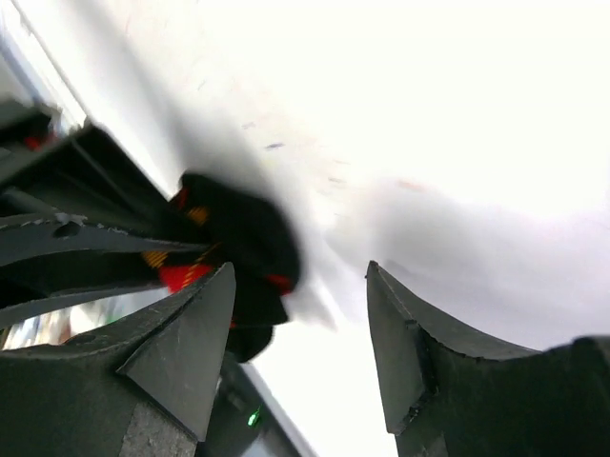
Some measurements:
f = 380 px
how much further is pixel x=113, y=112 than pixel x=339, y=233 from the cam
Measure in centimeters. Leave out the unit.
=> 9.4
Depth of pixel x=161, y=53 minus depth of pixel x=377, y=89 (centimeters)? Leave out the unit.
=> 6.6
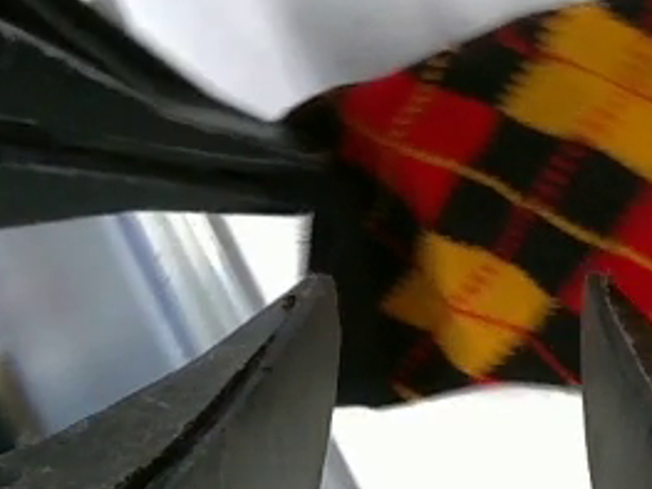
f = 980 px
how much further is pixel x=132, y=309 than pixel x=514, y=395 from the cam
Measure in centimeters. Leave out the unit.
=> 22.5
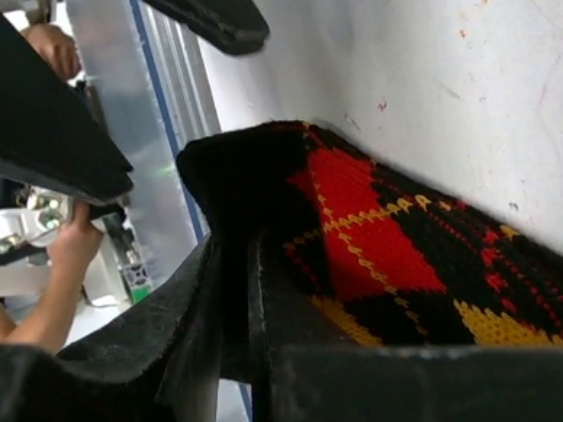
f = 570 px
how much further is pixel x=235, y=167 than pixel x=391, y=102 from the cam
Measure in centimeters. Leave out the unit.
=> 2.9
